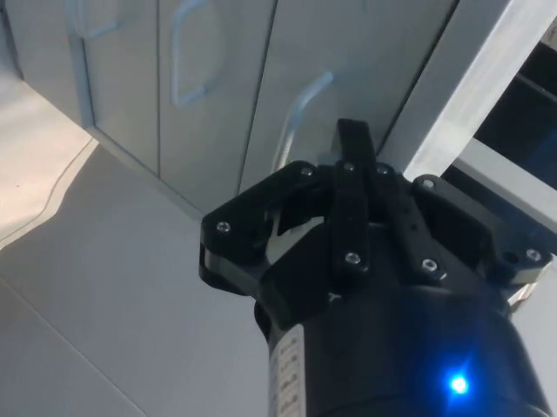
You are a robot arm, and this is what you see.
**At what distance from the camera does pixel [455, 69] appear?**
About 21.1 cm.

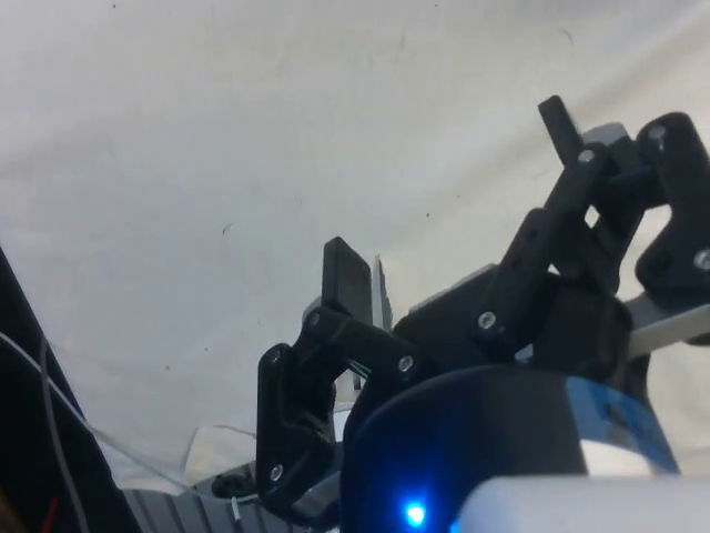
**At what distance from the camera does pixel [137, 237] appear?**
About 66.6 cm.

